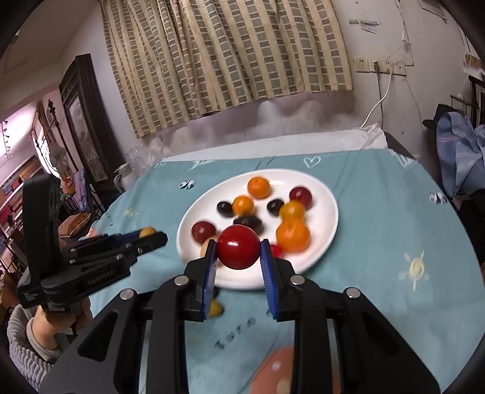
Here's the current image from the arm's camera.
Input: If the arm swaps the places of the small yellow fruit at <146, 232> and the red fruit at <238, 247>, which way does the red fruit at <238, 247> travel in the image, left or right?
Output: Left.
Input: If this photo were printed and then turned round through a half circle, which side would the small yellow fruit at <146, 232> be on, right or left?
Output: Right.
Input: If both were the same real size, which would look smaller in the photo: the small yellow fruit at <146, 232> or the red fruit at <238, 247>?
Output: The small yellow fruit.
